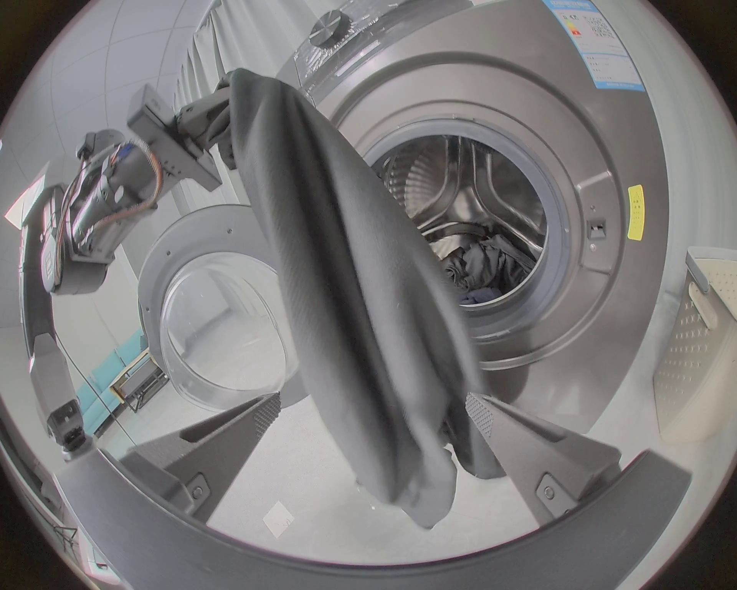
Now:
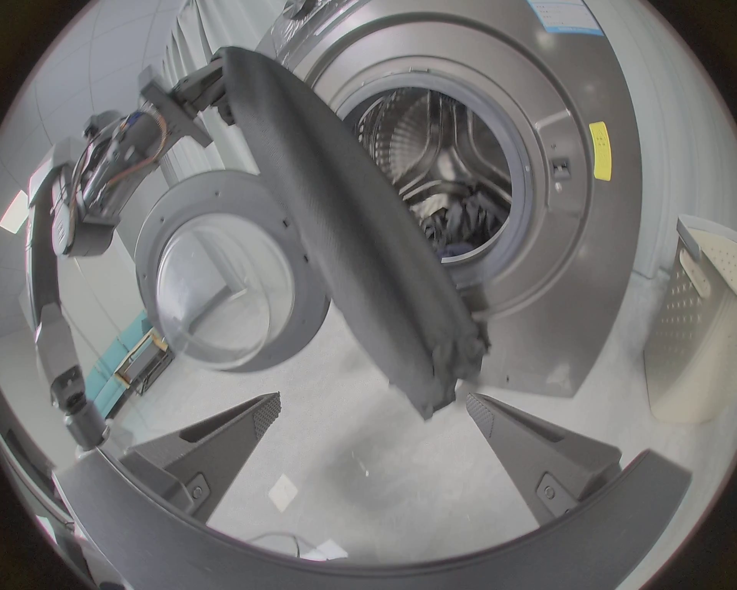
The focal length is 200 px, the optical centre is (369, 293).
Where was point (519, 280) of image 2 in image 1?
[546, 332]
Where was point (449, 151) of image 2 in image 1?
[466, 189]
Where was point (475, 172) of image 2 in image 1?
[492, 212]
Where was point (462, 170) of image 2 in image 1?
[478, 210]
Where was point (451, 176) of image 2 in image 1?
[467, 216]
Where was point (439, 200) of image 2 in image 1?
[454, 240]
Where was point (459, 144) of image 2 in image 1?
[476, 182]
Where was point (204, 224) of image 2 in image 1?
[215, 264]
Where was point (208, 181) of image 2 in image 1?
[220, 216]
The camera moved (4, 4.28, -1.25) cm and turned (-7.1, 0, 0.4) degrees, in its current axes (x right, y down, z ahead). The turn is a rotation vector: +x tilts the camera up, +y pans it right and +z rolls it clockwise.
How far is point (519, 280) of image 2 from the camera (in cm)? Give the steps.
Match in image 1: (546, 332)
Lens distortion: too large to triangulate
Estimated depth ≈ 23.8 cm
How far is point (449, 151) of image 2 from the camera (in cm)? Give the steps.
Match in image 1: (466, 189)
Lens distortion: too large to triangulate
Estimated depth ≈ 39.9 cm
